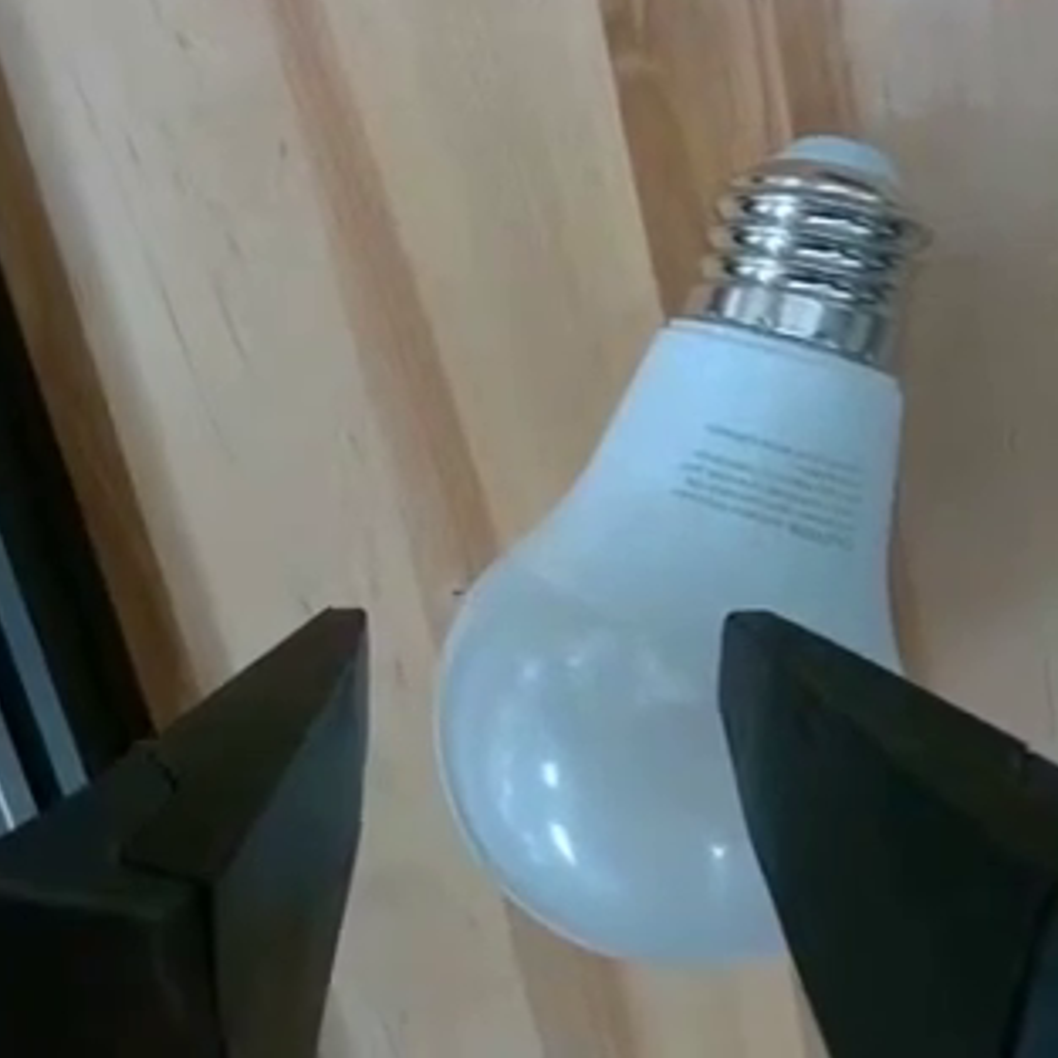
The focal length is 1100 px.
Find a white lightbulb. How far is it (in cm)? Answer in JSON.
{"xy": [657, 643], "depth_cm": 11.7}
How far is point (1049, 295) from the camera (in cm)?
13.8
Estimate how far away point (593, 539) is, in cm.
12.3
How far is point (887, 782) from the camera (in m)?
0.074
